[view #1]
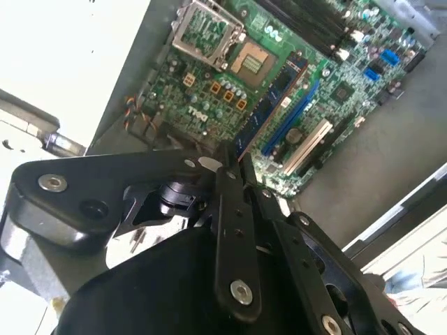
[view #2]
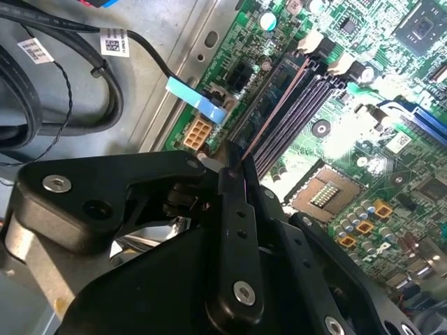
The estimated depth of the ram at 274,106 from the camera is 160 mm.
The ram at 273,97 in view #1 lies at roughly 141 mm from the camera.
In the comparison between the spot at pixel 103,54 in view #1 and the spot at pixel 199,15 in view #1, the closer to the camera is the spot at pixel 103,54 in view #1.
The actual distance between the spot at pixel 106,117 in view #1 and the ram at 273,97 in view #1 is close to 139 mm.
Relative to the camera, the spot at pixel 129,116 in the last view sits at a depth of 182 mm.
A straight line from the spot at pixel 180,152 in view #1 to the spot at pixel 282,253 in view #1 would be 60 mm long.
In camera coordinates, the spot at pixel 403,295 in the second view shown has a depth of 233 mm.
